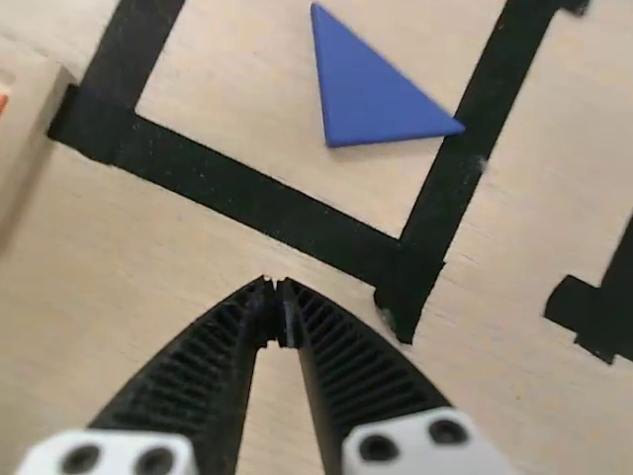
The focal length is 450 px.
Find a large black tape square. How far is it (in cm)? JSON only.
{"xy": [247, 203], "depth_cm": 15.4}
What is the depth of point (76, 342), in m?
0.15
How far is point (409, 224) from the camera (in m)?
0.16
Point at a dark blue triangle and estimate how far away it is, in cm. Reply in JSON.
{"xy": [371, 94], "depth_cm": 14.9}
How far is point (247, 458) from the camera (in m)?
0.16
